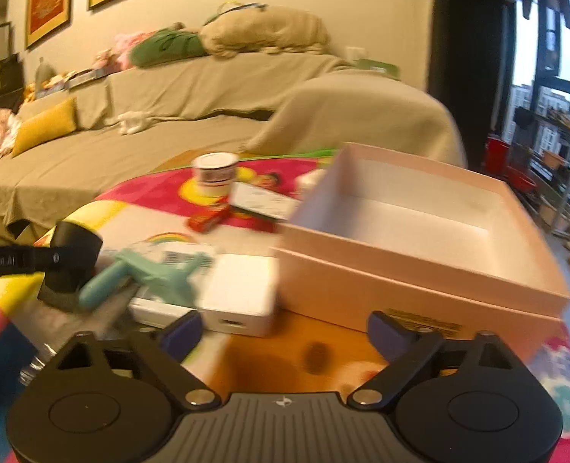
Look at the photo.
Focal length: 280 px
Checking pixel x=339, y=84 against pixel x=268, y=58, the farther from the camera turns out to be pixel x=268, y=58.
As the crow flies, pixel x=339, y=84 to pixel x=298, y=347 is 396 millimeters.
From the viewpoint of this photo, pixel x=298, y=347 is 168 millimeters away.
The depth of pixel x=233, y=172 is 329 millimeters.
Of the two, pixel x=503, y=97 and pixel x=70, y=105, the farther is pixel x=503, y=97.
Measured from the camera, pixel x=433, y=224 is 290 millimeters away.
